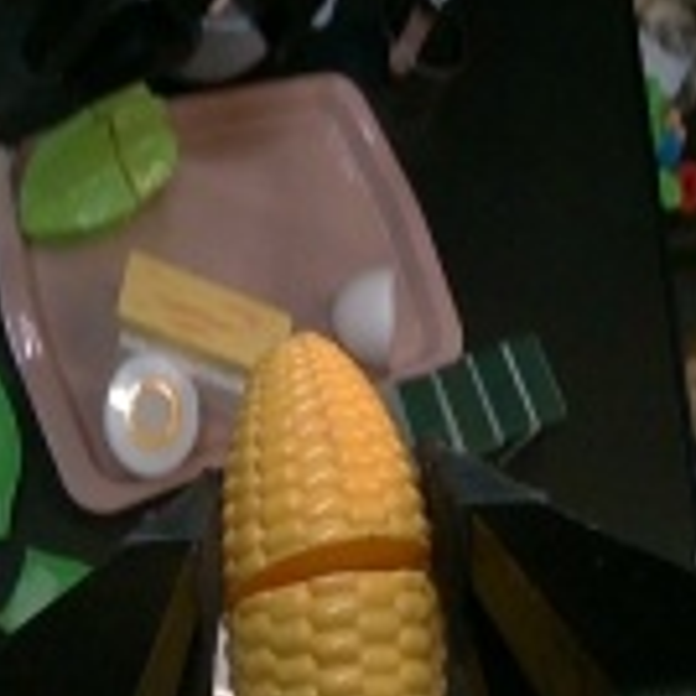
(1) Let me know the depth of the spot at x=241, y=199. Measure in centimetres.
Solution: 39 centimetres, roughly.
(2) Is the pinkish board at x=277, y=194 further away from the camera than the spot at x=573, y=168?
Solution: no
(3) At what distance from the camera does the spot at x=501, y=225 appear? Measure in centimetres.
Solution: Looks like 44 centimetres.
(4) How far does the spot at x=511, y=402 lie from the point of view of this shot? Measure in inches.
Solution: Roughly 15 inches.
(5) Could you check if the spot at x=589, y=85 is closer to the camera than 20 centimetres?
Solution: no
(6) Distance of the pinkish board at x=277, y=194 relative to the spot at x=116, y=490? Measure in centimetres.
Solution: Close to 14 centimetres.
